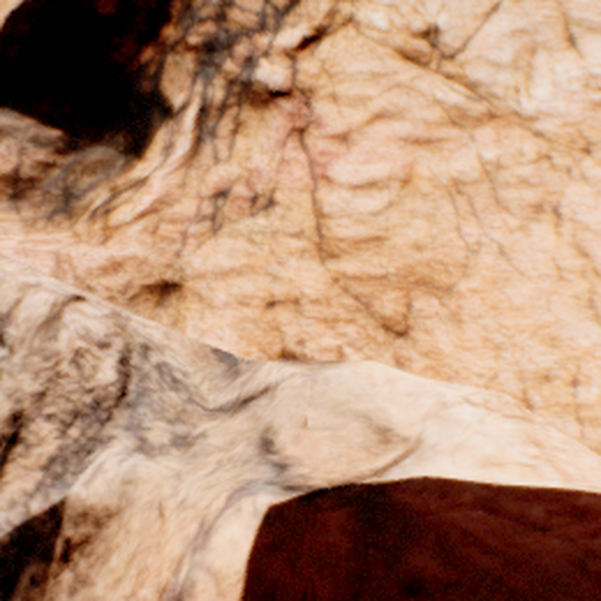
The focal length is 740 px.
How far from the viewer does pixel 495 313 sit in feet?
33.1

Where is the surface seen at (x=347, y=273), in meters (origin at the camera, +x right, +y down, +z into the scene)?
(0.62, -0.30, 10.35)

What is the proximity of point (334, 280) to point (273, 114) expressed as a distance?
3553 mm

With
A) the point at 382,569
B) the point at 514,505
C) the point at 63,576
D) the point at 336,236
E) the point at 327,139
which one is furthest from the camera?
the point at 327,139

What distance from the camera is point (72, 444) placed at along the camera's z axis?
380 cm

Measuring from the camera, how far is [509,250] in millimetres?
10955

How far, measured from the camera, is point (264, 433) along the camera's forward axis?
3.52 metres

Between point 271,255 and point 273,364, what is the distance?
21.4ft

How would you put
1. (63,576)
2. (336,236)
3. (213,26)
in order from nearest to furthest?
(63,576) → (336,236) → (213,26)

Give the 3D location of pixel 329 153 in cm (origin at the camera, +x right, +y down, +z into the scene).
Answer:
(41, -218, 1199)

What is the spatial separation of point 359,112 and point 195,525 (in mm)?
10627

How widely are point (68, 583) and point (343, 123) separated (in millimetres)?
10021

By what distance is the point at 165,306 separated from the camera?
9.78 meters

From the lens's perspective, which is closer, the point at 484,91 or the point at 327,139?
the point at 327,139

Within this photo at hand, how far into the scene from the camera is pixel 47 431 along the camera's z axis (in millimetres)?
3845

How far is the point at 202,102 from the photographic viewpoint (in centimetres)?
1266

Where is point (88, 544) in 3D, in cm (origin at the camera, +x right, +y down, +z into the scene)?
(-106, 122, 350)

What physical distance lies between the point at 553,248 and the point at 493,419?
27.5 ft

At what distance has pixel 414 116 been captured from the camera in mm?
12789

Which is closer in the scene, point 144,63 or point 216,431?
point 216,431

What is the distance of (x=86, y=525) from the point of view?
11.6ft

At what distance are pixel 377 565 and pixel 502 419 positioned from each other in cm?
118
